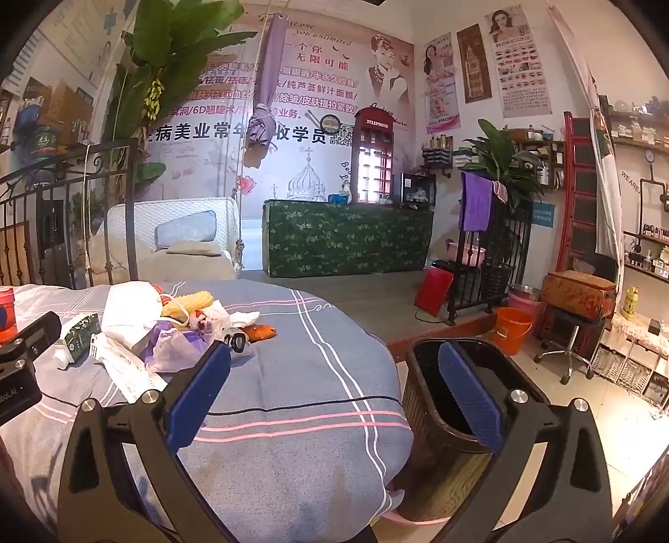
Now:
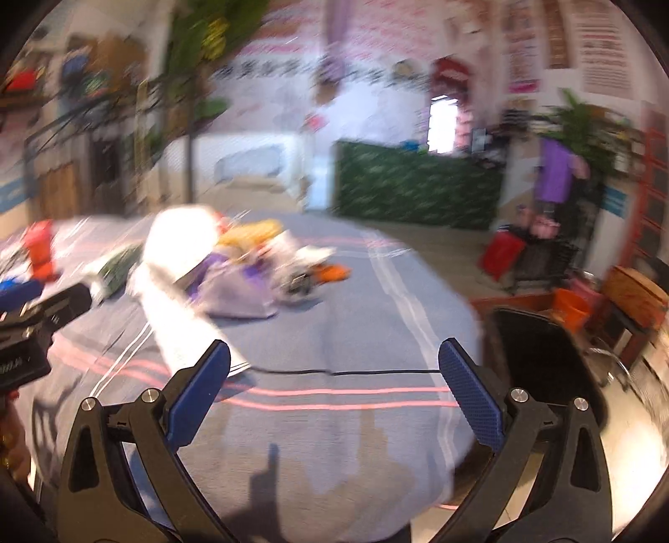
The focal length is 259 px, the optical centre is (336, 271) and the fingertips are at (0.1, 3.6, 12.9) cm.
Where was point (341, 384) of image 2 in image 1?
[275, 417]
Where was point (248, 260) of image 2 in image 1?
[191, 326]
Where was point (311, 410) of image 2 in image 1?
[252, 438]
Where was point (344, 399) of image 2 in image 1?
[278, 428]
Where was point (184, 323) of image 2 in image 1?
[143, 382]
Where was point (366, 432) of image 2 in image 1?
[300, 451]
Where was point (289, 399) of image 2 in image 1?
[234, 432]
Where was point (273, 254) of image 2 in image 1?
[211, 319]
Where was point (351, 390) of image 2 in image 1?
[283, 420]
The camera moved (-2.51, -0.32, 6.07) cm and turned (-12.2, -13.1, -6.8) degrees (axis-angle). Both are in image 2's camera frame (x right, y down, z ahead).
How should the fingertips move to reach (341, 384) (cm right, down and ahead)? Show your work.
Match in image 1: (275, 417)
Lens distortion: too large to triangulate
Depth ≈ 19.8 cm
Right of the camera ≈ 0.4 cm
Down from the camera ≈ 9.2 cm
From the fingertips = (right, down, depth) - fingertips = (0.4, 9.2, 19.8) - (0.1, 3.6, 12.9) = (0.3, 5.6, 6.9) cm
Between the fingers? no
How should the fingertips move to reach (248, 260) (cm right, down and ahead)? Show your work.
Match in image 1: (191, 326)
Lens distortion: too large to triangulate
Depth ≈ 35.1 cm
Right of the camera ≈ -12.4 cm
Down from the camera ≈ -1.5 cm
From the fingertips = (right, down, depth) - fingertips = (-12.4, -1.5, 35.1) - (0.1, 3.6, 12.9) = (-12.5, -5.1, 22.2) cm
Between the fingers? no
